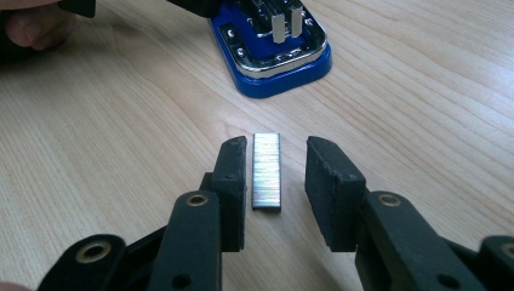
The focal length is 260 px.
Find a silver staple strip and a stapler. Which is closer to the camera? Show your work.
Silver staple strip: pixel (267, 141), depth ≈ 11.3 cm
Stapler: pixel (270, 34), depth ≈ 13.6 cm
Depths: 11.3 < 13.6
Answer: silver staple strip
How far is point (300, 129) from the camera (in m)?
0.136
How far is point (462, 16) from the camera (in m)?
0.165
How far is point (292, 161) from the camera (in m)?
0.122
